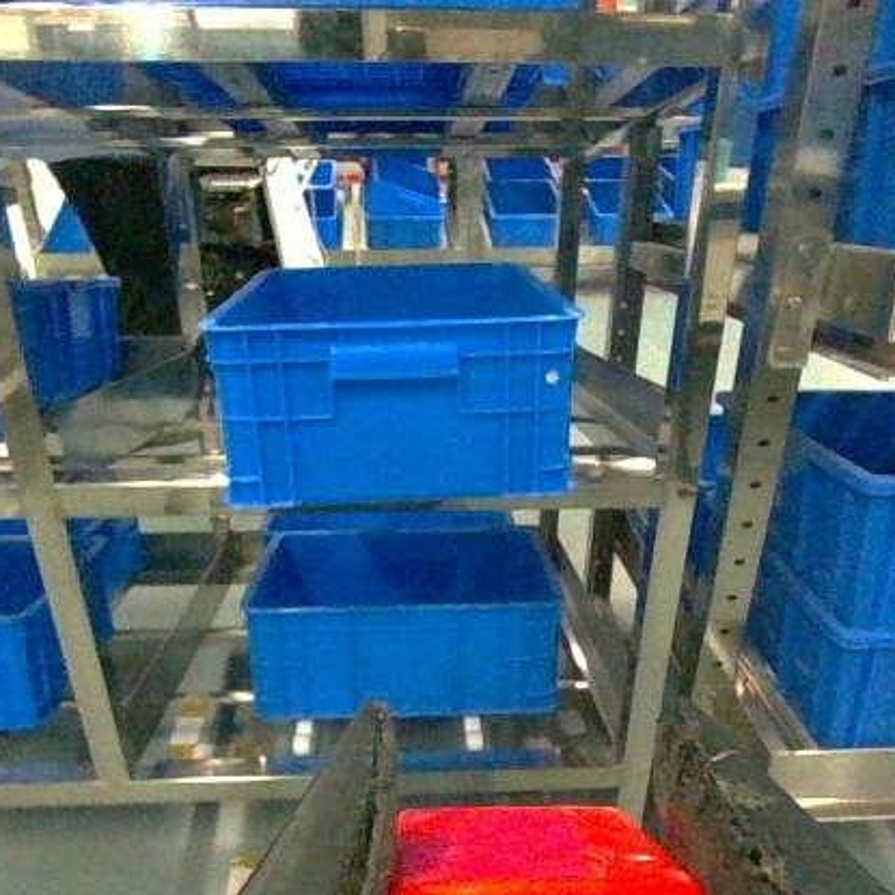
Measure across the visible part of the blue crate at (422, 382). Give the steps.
Physical size ≈ 30.2 cm
Edge pixels: (219, 390), (570, 377)
Apparent size = √((570 − 219)² + (390 − 377)²) = 351 px
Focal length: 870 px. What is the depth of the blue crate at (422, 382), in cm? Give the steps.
Depth = focal length × physical size / apparent size = 870 × 30.2 / 351 = 74.9 cm
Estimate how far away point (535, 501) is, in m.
0.875
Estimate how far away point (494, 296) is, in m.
1.097
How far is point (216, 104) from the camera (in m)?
0.920
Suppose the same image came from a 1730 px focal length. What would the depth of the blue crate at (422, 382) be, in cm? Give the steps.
Depth = focal length × physical size / apparent size = 1730 × 30.2 / 351 = 148.8 cm
